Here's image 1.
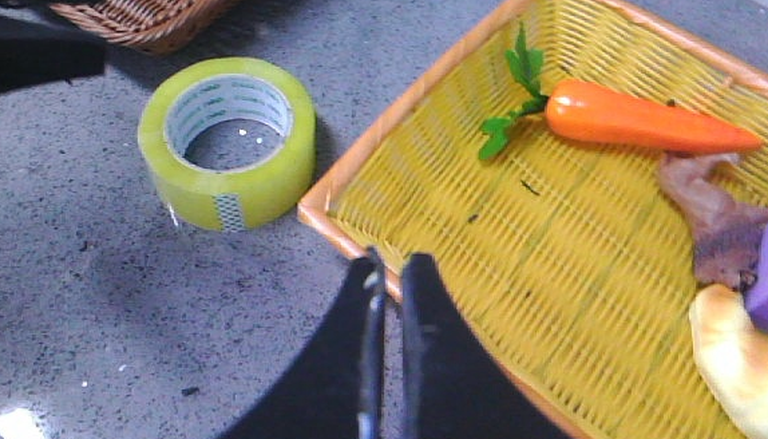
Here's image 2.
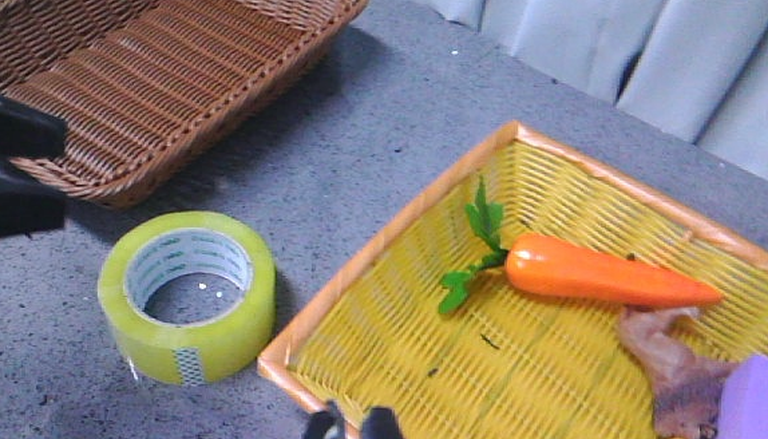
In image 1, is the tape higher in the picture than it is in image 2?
Yes.
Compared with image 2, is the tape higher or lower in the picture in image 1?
Higher.
